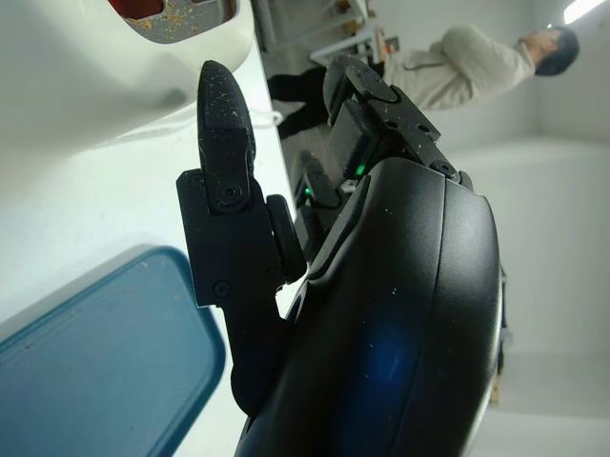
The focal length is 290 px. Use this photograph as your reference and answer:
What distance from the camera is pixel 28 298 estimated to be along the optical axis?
0.569 ft

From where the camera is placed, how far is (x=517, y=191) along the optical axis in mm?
3199

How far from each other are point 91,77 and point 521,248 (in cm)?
422.8

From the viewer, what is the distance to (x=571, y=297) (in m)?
3.286

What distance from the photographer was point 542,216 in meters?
3.175

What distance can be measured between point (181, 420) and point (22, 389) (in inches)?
5.58

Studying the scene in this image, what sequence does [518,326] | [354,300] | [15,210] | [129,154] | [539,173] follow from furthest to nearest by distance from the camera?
[518,326], [539,173], [129,154], [15,210], [354,300]

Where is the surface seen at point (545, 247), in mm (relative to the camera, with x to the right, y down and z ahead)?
(2874, 268, 3240)

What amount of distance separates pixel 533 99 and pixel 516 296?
2.363m

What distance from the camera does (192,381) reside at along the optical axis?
0.280 m

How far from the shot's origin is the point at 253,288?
0.240ft

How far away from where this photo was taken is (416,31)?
3.426m

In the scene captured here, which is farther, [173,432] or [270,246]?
[173,432]

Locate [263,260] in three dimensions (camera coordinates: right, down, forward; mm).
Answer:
(-8, 10, 75)

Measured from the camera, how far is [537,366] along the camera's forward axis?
3491 millimetres

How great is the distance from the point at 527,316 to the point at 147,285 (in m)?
4.534

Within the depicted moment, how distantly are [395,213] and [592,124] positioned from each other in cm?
447.5

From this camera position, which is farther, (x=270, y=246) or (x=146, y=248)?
(x=146, y=248)

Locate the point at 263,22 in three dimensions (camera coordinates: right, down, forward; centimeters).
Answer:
(-25.3, -163.7, 231.5)

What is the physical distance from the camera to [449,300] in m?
0.062

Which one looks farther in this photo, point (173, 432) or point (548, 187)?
point (548, 187)

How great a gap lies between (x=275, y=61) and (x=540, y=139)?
126.60 inches

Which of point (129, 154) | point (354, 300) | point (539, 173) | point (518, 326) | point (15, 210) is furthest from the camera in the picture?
point (518, 326)
